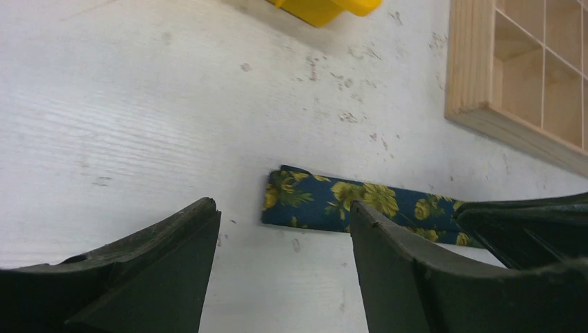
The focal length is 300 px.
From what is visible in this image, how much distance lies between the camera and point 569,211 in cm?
17.8

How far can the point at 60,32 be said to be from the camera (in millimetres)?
177

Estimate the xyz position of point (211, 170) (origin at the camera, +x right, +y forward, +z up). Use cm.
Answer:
(-5.7, 21.4, 0.0)

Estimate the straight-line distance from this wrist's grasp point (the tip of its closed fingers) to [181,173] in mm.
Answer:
90

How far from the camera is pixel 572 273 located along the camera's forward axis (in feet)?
0.107

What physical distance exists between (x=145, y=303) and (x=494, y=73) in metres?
0.466

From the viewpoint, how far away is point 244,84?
23.0 centimetres

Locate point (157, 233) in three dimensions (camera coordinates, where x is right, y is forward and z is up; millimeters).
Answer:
(-43, 96, -20)

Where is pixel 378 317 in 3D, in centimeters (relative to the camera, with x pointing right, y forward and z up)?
(2.8, 9.6, -4.7)

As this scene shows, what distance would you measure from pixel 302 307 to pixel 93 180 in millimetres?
176

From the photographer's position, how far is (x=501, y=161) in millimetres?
393

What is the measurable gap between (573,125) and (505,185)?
136 millimetres

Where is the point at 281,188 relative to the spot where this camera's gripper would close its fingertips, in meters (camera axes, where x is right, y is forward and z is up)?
(-0.003, 0.068, 0.004)

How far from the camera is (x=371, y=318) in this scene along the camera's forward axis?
106mm

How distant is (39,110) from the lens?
0.557 feet

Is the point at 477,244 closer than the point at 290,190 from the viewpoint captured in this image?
No

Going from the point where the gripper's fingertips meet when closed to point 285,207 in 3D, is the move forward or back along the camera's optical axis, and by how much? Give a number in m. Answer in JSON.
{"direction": "forward", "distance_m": 0.069}

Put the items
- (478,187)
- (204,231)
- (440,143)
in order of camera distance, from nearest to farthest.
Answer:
(204,231)
(440,143)
(478,187)

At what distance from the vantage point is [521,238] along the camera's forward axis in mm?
185

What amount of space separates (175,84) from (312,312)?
20.4 cm

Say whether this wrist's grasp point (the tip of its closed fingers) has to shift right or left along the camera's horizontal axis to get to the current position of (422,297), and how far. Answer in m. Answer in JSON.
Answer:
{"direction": "right", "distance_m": 0.032}

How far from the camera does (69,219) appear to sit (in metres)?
0.173

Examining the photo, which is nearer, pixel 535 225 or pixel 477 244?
pixel 535 225

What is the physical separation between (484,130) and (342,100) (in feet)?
0.677

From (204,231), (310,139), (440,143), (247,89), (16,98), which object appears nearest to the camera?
(204,231)

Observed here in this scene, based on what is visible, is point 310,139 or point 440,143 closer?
point 310,139
